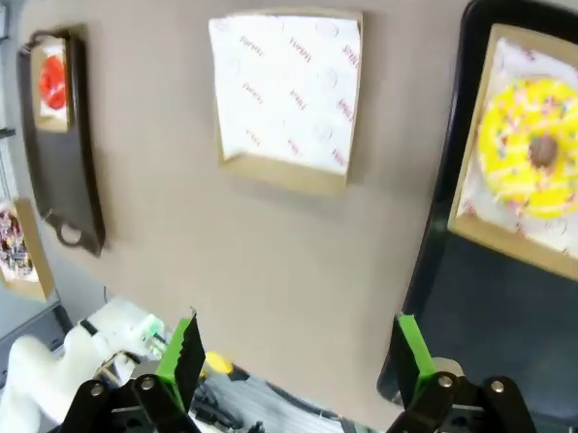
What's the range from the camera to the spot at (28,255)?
0.355 m
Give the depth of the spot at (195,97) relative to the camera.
0.352 m
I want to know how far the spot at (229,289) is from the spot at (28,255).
0.269 m
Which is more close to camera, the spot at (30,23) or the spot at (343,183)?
The spot at (343,183)
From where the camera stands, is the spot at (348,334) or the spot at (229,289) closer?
The spot at (348,334)
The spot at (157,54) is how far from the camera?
0.355 m
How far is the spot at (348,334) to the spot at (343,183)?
0.177 m
